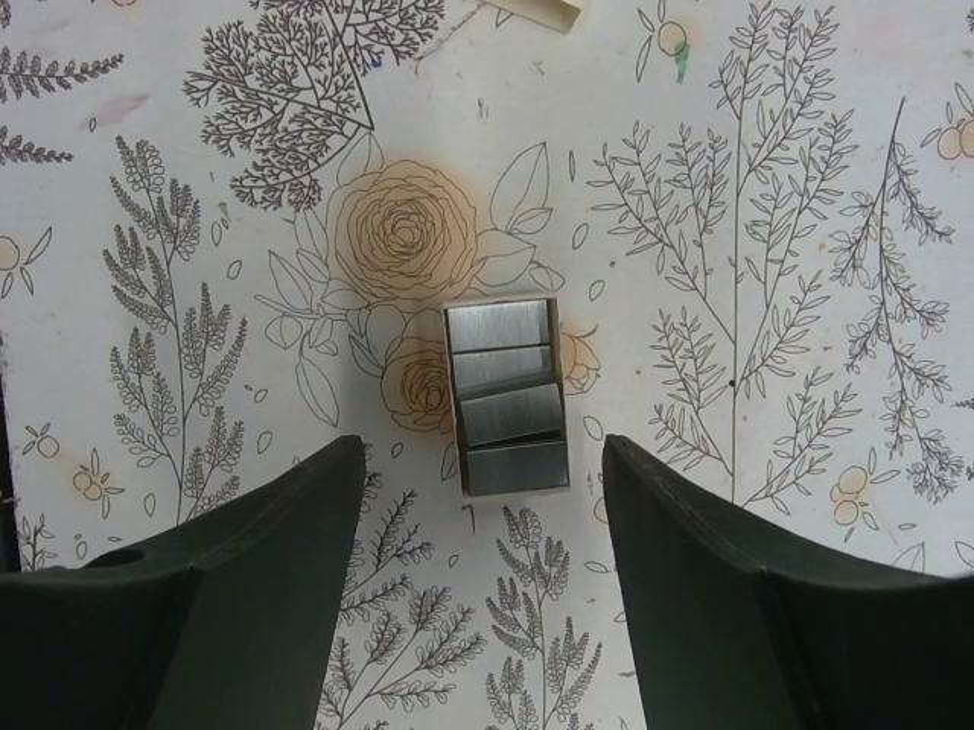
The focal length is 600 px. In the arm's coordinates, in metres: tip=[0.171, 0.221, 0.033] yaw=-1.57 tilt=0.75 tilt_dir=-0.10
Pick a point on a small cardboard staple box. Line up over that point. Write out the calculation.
Small cardboard staple box: pixel (502, 341)
Going straight down, the gripper lands at: (479, 439)
Offset right in the picture ≈ 0.007 m
Offset up in the picture ≈ 0.025 m
Picture right, in the arm's axes = (cos(yaw), sin(yaw)) = (cos(-1.57), sin(-1.57)) = (0.001, -1.000)
Picture up, in the arm's axes = (-sin(yaw), cos(yaw)) = (1.000, 0.001)
Move = offset right · picture right + offset up · picture up = 0.007 · (0.001, -1.000) + 0.025 · (1.000, 0.001) = (0.025, -0.007) m
New position = tip + move = (0.171, 0.221) + (0.025, -0.007) = (0.196, 0.214) m
Length of the move = √(0.025² + (-0.007)²) = 0.026 m
Lined up already (within 0.02 m)? 0.026 ≥ 0.02, so no
